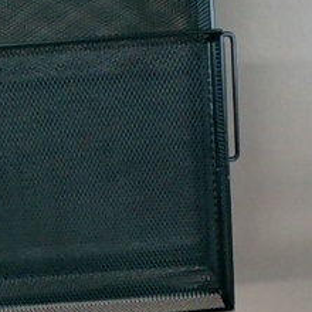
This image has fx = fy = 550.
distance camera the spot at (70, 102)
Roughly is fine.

About 0.51 m from the camera.

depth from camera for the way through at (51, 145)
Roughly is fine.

Looks like 0.52 m.

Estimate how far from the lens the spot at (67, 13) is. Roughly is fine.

Maybe 0.50 m.

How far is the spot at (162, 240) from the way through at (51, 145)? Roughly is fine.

I'd say 0.14 m.

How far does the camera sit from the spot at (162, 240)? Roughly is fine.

Depth: 0.54 m.

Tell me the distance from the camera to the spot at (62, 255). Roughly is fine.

It's about 0.53 m away.

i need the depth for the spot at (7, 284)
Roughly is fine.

The depth is 0.46 m.

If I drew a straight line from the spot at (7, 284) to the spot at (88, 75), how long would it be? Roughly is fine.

Roughly 0.20 m.

